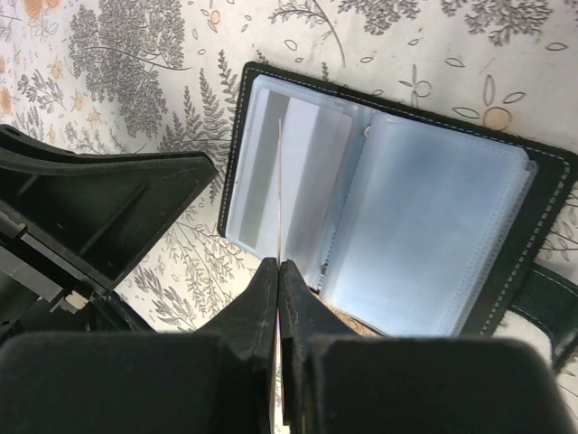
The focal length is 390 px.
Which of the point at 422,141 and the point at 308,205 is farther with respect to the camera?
the point at 308,205

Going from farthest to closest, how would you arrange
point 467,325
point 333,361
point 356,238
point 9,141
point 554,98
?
point 9,141 → point 356,238 → point 467,325 → point 554,98 → point 333,361

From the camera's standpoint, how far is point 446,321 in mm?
163

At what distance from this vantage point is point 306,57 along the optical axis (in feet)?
0.633

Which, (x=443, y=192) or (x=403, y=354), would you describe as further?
(x=443, y=192)

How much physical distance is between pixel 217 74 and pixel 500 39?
15.0 cm

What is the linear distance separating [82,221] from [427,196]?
16.3 centimetres

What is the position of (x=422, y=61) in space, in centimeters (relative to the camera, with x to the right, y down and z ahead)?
(5.4, -6.4, 16.1)

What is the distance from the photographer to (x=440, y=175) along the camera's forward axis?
15.4cm

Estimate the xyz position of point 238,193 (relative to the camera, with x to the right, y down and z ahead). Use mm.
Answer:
(-29, -14, 223)

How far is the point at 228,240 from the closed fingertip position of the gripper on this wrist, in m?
0.099

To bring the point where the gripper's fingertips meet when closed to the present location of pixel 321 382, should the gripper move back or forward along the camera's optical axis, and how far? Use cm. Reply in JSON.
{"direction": "back", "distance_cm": 11.7}

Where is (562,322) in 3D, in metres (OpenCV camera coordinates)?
(0.098, 0.038, 0.141)

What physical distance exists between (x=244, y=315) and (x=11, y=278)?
0.530ft

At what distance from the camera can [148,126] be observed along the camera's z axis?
280 mm

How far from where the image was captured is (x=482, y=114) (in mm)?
151

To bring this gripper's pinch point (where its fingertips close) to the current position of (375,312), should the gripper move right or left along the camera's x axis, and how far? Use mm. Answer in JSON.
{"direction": "right", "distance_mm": 44}

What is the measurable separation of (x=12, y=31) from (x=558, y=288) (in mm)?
508

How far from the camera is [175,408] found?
3.0 centimetres

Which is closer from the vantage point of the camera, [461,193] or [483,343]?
[483,343]

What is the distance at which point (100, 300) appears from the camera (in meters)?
0.365

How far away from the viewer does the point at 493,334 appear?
0.160 m

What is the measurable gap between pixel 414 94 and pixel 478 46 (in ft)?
0.093

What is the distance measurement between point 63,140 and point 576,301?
0.402 metres

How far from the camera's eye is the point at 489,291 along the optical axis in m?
0.152

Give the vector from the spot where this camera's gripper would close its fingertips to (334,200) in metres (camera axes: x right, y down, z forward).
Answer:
(0.025, -0.028, 0.037)

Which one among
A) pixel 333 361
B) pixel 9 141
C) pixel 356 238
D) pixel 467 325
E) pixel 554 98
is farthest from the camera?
pixel 9 141
